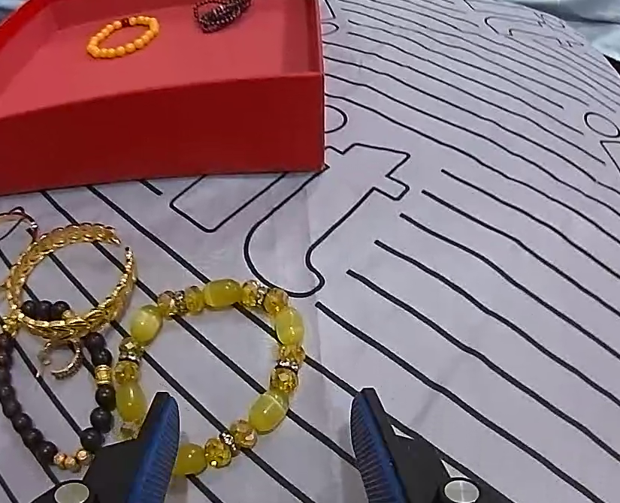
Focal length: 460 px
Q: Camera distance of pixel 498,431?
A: 5.4 inches
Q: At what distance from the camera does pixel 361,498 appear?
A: 5.0 inches
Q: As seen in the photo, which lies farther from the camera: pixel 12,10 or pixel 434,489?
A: Pixel 12,10
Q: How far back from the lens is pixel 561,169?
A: 8.5 inches
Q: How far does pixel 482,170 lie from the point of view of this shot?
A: 8.4 inches
